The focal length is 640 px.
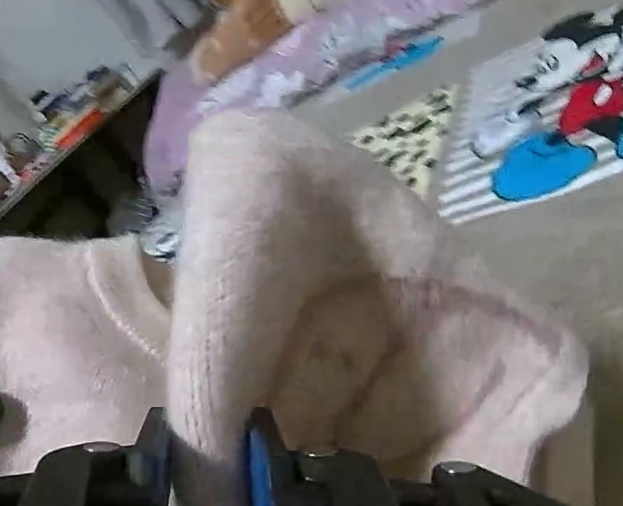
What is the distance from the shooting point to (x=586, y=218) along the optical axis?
36.9 cm

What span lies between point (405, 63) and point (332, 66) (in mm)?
203

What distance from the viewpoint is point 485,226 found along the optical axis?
43.4cm

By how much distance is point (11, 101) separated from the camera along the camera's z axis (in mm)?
2092

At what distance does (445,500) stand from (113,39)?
1937 millimetres

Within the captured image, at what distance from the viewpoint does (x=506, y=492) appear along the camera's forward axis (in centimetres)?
8.2

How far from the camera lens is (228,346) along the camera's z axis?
0.422 ft

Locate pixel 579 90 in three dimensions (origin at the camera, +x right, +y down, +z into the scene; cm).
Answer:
(23.5, -13.9, 50.2)

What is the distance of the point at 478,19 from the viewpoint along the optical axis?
34.15 inches

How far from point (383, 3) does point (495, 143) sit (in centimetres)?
60.0

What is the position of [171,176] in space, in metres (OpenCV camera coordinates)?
(-0.308, -0.172, 1.380)

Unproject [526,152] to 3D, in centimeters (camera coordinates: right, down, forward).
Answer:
(17.2, -7.9, 48.0)

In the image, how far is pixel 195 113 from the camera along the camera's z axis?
134.5cm

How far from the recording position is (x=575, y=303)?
319mm

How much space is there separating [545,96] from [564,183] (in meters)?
0.157

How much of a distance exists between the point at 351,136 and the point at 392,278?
2.133 feet

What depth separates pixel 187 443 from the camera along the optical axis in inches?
4.57
